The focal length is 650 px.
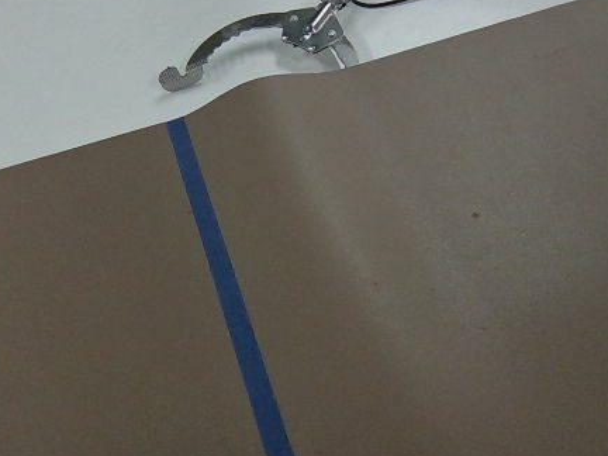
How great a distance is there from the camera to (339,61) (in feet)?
1.642

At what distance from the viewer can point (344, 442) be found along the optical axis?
0.257 metres

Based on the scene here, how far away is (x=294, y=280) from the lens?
0.296 m

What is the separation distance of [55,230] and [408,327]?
175mm

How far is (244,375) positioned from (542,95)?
214 millimetres

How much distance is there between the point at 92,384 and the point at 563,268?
0.209m

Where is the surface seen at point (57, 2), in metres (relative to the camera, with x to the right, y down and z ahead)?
(-0.221, -0.202, 0.585)

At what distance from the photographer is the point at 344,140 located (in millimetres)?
338

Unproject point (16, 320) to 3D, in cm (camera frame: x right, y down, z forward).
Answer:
(-12.7, 4.1, 29.7)

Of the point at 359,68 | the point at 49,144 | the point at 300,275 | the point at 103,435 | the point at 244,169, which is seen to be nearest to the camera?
the point at 103,435

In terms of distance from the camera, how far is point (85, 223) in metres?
0.322

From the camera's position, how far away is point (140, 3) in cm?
57.5

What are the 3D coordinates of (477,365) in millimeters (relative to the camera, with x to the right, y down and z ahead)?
(71, 56, 269)

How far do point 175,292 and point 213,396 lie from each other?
0.171 ft

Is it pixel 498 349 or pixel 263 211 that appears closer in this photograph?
pixel 498 349

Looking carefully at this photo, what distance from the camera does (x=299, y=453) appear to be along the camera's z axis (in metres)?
0.256

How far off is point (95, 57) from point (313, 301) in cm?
35.4

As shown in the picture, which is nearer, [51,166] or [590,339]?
[590,339]

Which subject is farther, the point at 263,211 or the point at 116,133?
the point at 116,133

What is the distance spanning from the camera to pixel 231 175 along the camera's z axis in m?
0.331

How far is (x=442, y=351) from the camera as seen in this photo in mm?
274

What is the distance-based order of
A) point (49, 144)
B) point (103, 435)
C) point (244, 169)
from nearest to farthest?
point (103, 435), point (244, 169), point (49, 144)

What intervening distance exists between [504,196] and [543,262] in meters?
0.039
